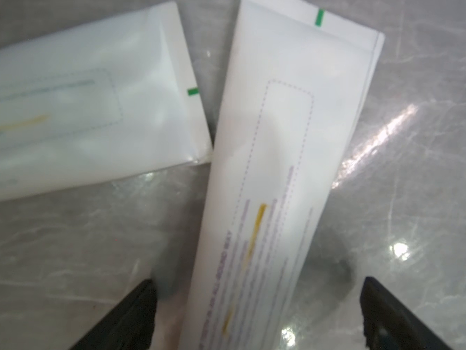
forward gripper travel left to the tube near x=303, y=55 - 1.7 centimeters.
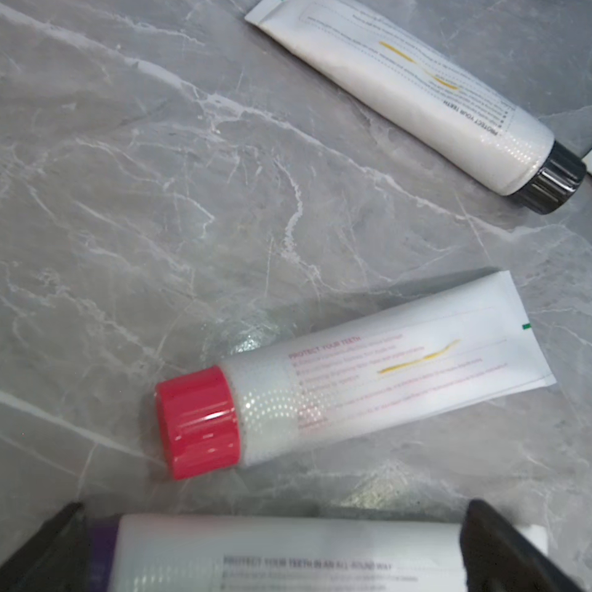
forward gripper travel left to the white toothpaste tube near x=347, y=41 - 15.1 centimeters.
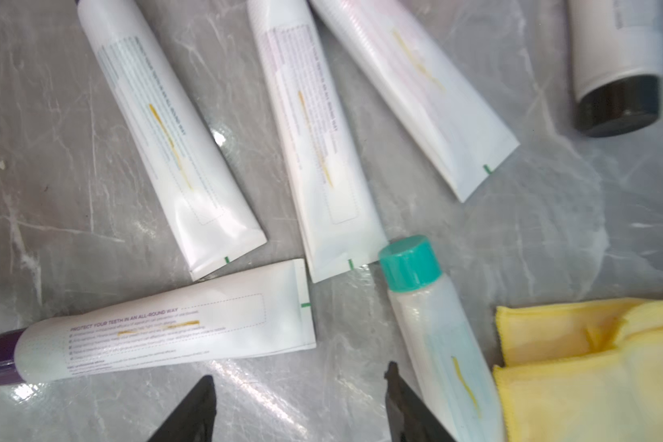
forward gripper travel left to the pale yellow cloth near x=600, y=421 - 2.4 centimeters.
